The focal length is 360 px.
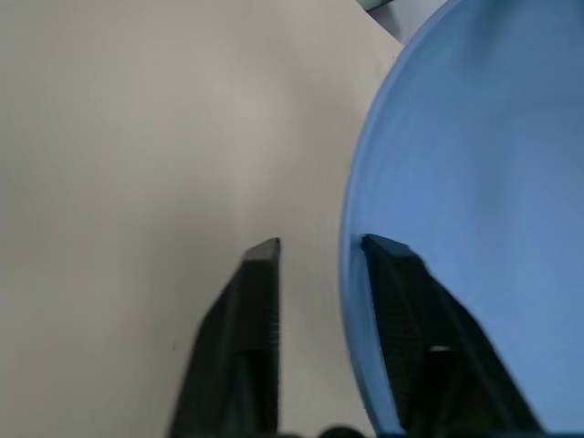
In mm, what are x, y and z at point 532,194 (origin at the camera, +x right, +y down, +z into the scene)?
(87, -9, 128)

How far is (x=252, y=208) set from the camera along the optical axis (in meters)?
0.230

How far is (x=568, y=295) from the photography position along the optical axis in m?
0.132

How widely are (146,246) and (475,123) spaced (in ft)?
0.482

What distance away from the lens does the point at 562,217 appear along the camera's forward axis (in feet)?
0.432

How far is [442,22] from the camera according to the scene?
3.97 inches

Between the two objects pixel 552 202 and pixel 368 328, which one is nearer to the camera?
pixel 368 328

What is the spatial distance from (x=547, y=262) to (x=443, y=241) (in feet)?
0.151

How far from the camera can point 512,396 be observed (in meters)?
0.061

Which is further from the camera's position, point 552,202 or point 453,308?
point 552,202

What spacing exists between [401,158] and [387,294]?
49 millimetres

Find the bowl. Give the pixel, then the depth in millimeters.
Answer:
(474, 183), 121 millimeters

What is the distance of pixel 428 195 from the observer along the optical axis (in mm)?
115

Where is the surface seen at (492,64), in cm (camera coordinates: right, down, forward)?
(6.6, -5.1, 11.7)

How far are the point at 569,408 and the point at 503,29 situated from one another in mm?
127

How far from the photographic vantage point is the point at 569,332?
0.130 m

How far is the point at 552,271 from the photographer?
0.131m
